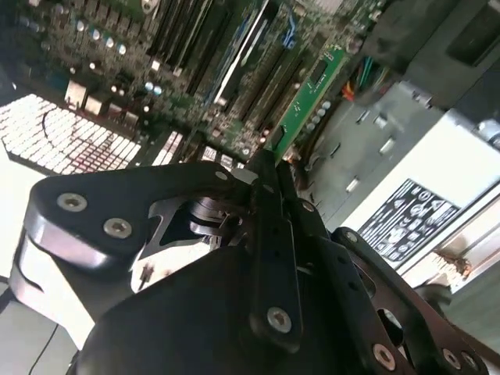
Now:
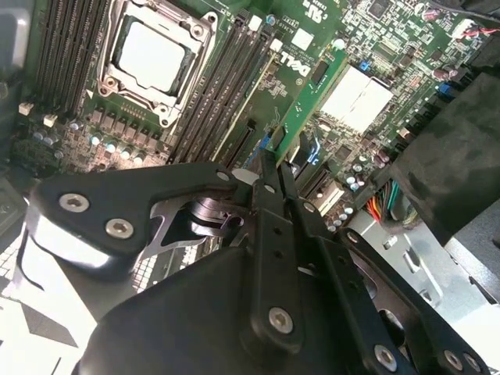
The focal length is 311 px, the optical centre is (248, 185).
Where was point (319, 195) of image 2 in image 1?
[296, 86]
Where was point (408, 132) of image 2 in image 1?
[378, 13]
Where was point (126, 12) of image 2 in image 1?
out of view
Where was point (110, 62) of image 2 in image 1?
out of view
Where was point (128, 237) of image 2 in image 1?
on the gripper
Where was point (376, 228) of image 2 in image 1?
[351, 113]
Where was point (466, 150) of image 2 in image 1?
out of view
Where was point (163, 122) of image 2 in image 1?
[145, 6]
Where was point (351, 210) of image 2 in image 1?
[328, 104]
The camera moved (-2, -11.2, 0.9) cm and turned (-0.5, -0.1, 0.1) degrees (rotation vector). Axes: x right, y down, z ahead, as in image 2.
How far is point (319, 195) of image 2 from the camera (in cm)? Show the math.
Match in image 1: (296, 86)
Lens distortion: small
Without the rotation = (296, 86) rotated by (0.5, 0.1, -0.1) degrees = (297, 83)
Parallax in y = 83 − 195 = -112 px
Pixels from centre = 83 − 185 = -102 px
Depth = (focal length × move down − pixels from centre × move ahead) / parallax = (311 × (-11.2) − (-102) × 0.9) / (-112) = (-3483.2 − (-91.8)) / (-112) = -3391.4 / (-112) = 30.3 cm
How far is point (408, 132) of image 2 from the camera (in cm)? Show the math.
Match in image 1: (378, 13)
Lens distortion: small
Without the rotation = (378, 13) rotated by (0.5, 0.1, -0.1) degrees = (379, 9)
Parallax in y = 9 − 132 = -123 px
Pixels from centre = 9 − 185 = -176 px
Depth = (focal length × move down − pixels from centre × move ahead) / parallax = (311 × (-11.2) − (-176) × 0.9) / (-123) = (-3483.2 − (-158.4)) / (-123) = -3324.8 / (-123) = 27.0 cm
